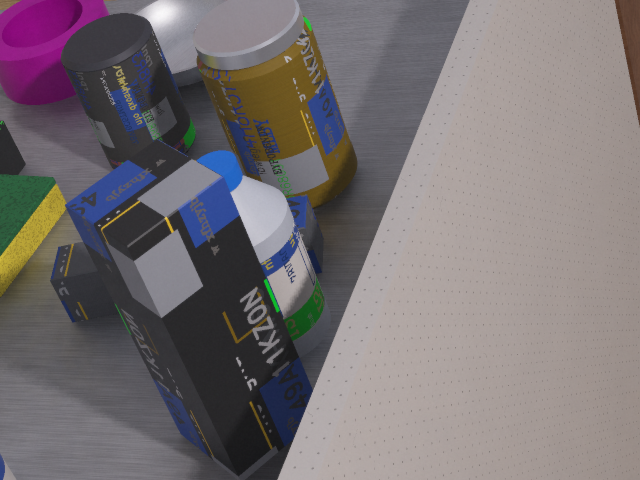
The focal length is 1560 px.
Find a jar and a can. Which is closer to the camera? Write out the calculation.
Jar: pixel (275, 98), depth ≈ 106.6 cm
Can: pixel (126, 87), depth ≈ 117.4 cm
Depths: 106.6 < 117.4
Answer: jar
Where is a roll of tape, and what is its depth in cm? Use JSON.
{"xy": [41, 62], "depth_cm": 133.0}
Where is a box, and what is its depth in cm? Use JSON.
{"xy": [196, 304], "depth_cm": 87.4}
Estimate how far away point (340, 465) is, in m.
0.771
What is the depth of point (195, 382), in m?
0.895
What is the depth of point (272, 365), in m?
0.929
